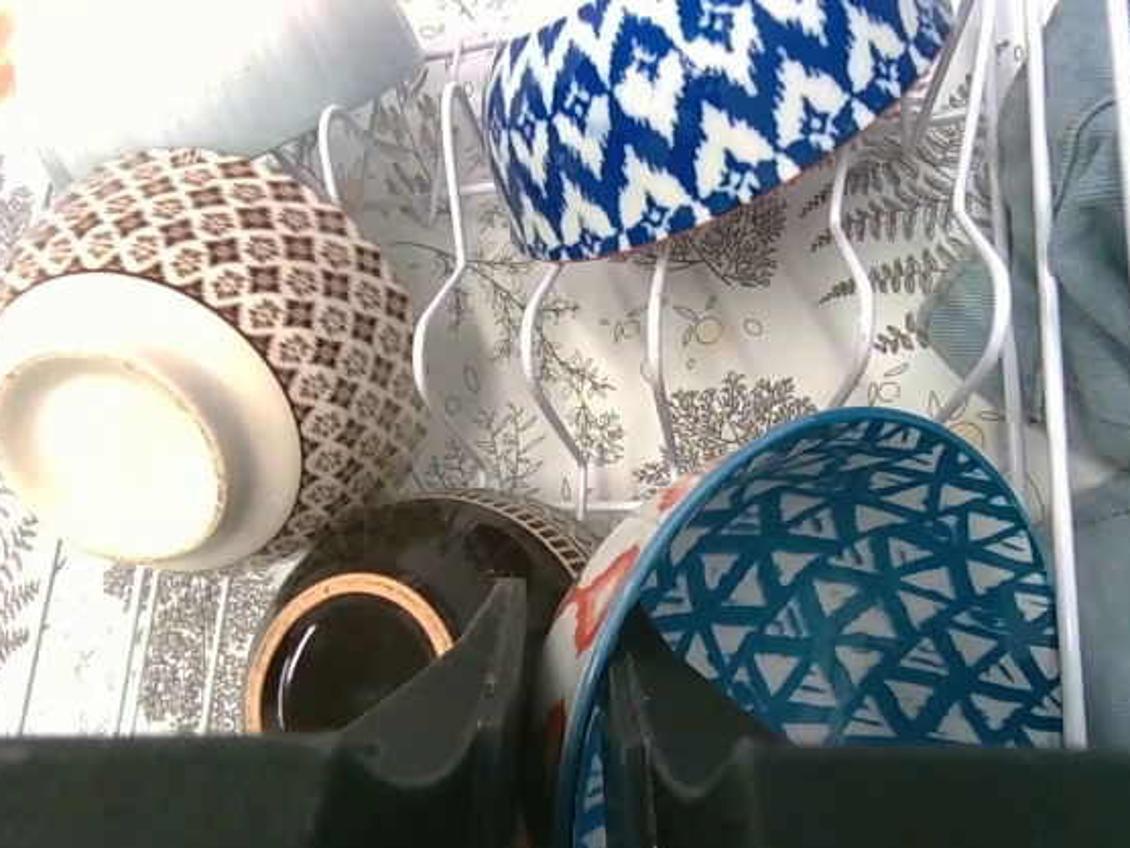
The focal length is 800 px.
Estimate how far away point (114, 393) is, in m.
0.166
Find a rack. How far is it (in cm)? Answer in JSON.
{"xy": [456, 131], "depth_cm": 30.6}
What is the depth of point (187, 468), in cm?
17.1
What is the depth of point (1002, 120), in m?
0.193
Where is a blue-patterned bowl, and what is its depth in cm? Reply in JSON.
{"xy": [645, 116], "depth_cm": 15.6}
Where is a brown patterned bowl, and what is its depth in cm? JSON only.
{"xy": [198, 387], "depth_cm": 17.0}
